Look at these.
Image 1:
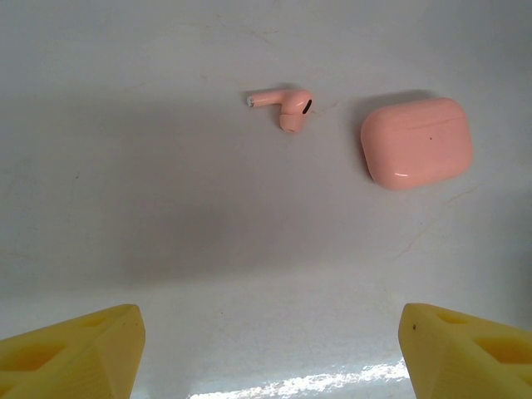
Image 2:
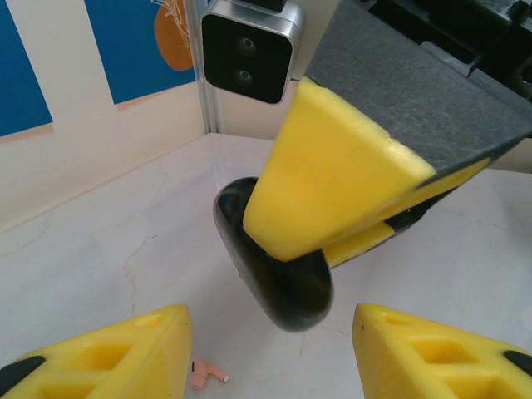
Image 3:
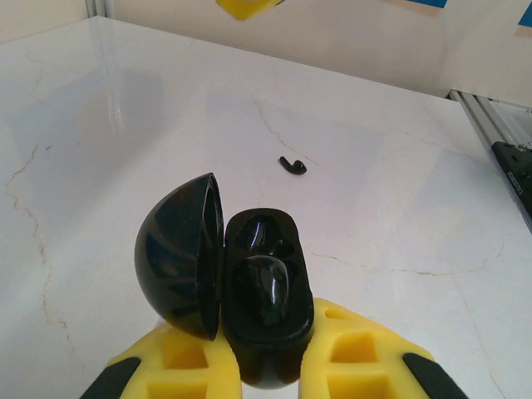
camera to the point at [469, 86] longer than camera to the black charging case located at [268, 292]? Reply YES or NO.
YES
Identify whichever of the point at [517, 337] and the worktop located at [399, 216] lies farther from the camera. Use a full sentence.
Between the worktop located at [399, 216] and the point at [517, 337], the one that lies farther from the camera is the worktop located at [399, 216].
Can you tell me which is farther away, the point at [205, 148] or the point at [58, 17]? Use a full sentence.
Seen from the camera, of the point at [205, 148] and the point at [58, 17] the further one is the point at [58, 17].
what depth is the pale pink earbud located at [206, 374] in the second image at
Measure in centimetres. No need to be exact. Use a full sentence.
The distance from the camera to the pale pink earbud located at [206, 374] in the second image is 26 cm.
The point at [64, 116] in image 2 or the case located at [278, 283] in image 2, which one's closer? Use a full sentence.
In the comparison between the case located at [278, 283] in image 2 and the point at [64, 116] in image 2, the closer to the camera is the case located at [278, 283] in image 2.
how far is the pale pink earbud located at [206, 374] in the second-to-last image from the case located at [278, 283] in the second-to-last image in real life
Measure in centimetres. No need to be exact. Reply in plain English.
Straight-line distance, the case located at [278, 283] in the second-to-last image to the pale pink earbud located at [206, 374] in the second-to-last image: 22 cm.
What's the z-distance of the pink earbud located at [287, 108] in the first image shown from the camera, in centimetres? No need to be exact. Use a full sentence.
The distance from the camera to the pink earbud located at [287, 108] in the first image shown is 16 cm.
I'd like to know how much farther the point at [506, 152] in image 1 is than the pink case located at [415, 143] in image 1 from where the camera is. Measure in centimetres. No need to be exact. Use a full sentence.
The distance from the camera to the point at [506, 152] in image 1 exceeds that to the pink case located at [415, 143] in image 1 by 4 cm.
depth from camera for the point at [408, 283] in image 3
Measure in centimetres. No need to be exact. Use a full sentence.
The point at [408, 283] in image 3 appears at a camera distance of 25 cm.
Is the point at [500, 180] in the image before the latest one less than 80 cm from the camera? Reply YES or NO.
YES
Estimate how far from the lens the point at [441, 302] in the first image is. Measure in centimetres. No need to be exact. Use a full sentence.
In camera coordinates, the point at [441, 302] in the first image has a depth of 18 cm.
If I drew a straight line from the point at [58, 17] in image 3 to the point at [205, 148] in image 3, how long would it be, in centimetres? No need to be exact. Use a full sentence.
Between the point at [58, 17] in image 3 and the point at [205, 148] in image 3, the distance is 48 cm.
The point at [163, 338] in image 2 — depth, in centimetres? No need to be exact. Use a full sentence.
The point at [163, 338] in image 2 has a depth from the camera of 7 cm.
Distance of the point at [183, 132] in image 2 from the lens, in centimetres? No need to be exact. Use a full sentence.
The estimated depth of the point at [183, 132] in image 2 from the camera is 83 cm.
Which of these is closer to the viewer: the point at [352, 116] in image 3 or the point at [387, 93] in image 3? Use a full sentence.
Out of the point at [352, 116] in image 3 and the point at [387, 93] in image 3, closest to the camera is the point at [352, 116] in image 3.
